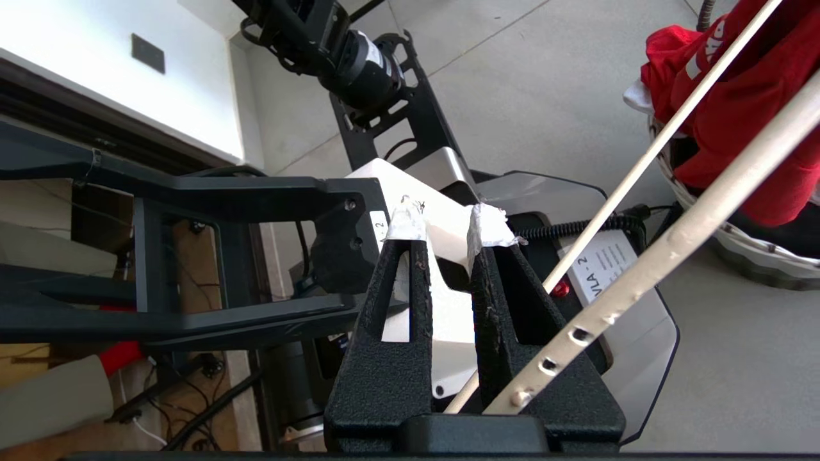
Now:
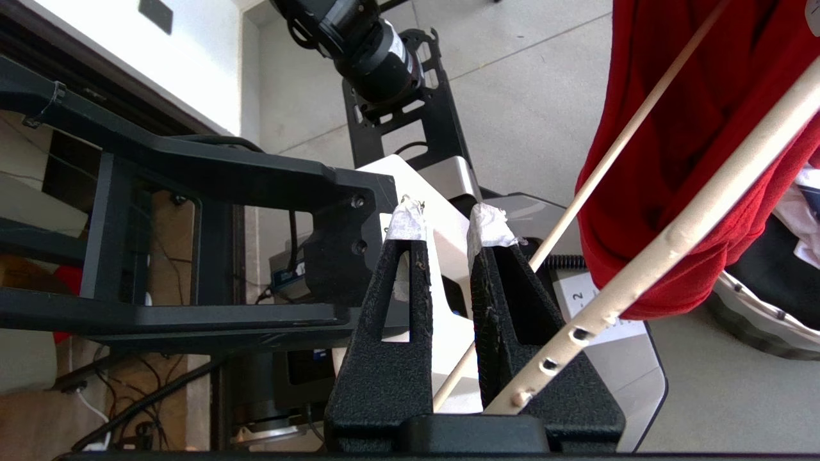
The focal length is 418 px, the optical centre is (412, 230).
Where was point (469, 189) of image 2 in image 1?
[460, 177]
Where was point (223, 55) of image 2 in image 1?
[217, 84]
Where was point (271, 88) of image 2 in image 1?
[267, 107]
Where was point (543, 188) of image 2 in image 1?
[539, 163]
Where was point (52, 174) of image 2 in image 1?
[77, 222]
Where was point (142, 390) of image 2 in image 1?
[193, 411]
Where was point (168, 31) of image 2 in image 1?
[162, 71]
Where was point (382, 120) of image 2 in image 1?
[371, 124]
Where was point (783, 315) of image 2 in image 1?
[773, 248]
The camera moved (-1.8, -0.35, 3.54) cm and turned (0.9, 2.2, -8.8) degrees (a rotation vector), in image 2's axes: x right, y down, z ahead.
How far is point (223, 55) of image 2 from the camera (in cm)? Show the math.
Same point in image 1: (217, 84)
Lens distortion: small
Without the rotation = (217, 84) rotated by (-0.9, -2.2, 8.8) degrees = (223, 59)
Parallax in y = 59 − 55 = 4 px, too small to triangulate
Estimated depth ≈ 133.5 cm
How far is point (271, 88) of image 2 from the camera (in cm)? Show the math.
Same point in image 1: (267, 107)
Lens distortion: small
Without the rotation = (267, 107) rotated by (-0.9, -2.2, 8.8) degrees = (270, 90)
Parallax in y = 90 − 88 = 2 px, too small to triangulate
Estimated depth ≈ 145.7 cm
